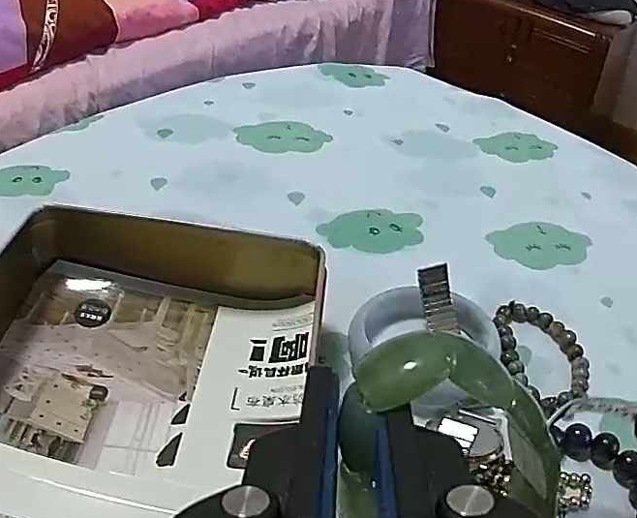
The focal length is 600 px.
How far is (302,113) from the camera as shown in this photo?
46.1 cm

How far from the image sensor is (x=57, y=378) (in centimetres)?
24.7

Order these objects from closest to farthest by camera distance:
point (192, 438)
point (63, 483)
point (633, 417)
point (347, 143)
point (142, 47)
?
point (63, 483), point (192, 438), point (633, 417), point (347, 143), point (142, 47)

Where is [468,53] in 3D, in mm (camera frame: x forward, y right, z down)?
(1632, 435, -598)

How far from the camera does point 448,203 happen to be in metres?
0.388

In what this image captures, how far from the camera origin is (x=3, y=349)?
0.833 feet

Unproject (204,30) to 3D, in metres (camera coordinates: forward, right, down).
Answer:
(1.088, -0.225, -0.442)

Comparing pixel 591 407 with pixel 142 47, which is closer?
pixel 591 407

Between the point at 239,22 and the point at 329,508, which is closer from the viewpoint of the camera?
the point at 329,508

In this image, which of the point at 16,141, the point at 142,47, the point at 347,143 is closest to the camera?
the point at 347,143

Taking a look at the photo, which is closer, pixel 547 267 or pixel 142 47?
pixel 547 267

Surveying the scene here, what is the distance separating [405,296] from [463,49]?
1521mm

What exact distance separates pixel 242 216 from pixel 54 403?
0.555 ft

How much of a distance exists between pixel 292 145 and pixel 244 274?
0.163 meters

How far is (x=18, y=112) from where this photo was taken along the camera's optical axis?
0.802 meters

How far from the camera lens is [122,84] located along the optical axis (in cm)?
93.4

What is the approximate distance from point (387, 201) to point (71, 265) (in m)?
0.201

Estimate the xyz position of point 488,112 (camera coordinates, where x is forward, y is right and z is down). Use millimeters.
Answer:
(493, 147, -126)

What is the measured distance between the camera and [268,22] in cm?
118.7

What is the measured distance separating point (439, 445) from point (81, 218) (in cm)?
23.7

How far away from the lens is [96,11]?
93.4 centimetres

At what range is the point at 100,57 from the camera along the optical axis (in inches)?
36.83

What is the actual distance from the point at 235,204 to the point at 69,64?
2.309ft
